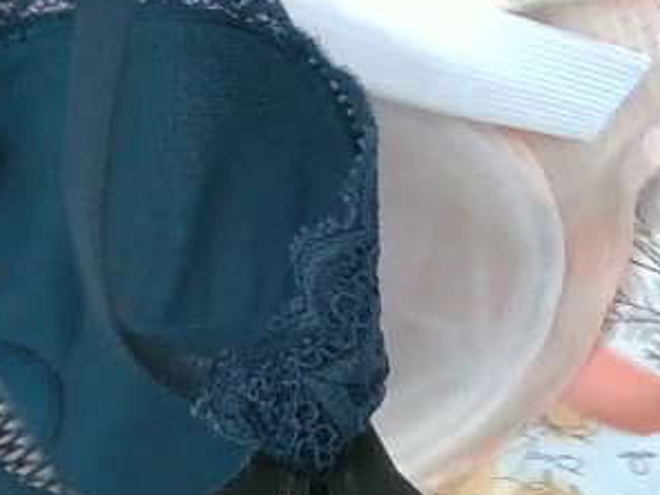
Q1. How far is point (567, 402) from point (219, 188)?
a. 8.8cm b. 15.1cm c. 26.0cm d. 5.1cm
A1. b.

Q2. How far is point (647, 375) from point (99, 353)?
a. 15.2cm b. 7.4cm
A2. a.

Q3. How far is point (123, 148) from point (181, 123)?
A3. 1.2cm

Q4. Can you tell how far point (99, 353) is from the camera?
a. 8.2cm b. 16.2cm
A4. b.

Q5. For this photo, is point (643, 143) or point (123, 148) closer to the camera?
a. point (643, 143) b. point (123, 148)
A5. b.

Q6. Can you tell how far point (181, 123) is from the camera?
a. 32.0cm b. 14.7cm c. 69.6cm d. 6.8cm
A6. b.

